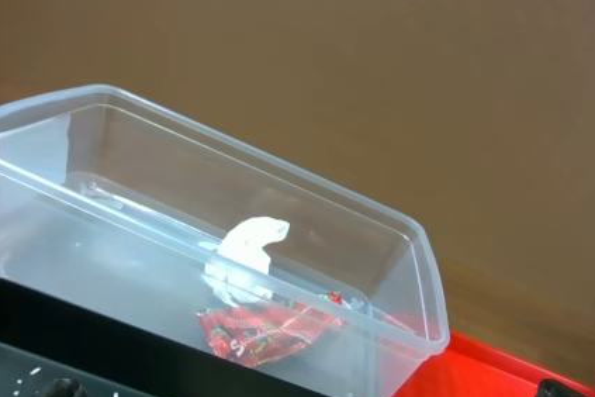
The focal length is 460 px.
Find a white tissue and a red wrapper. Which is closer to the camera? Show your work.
White tissue: at (260, 231), depth: about 38.0 cm
Red wrapper: at (258, 334), depth: about 27.6 cm
Comparison: 27.6 < 38.0
Answer: red wrapper
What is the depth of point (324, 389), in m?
0.291
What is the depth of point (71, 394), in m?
0.088
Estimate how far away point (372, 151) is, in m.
0.584
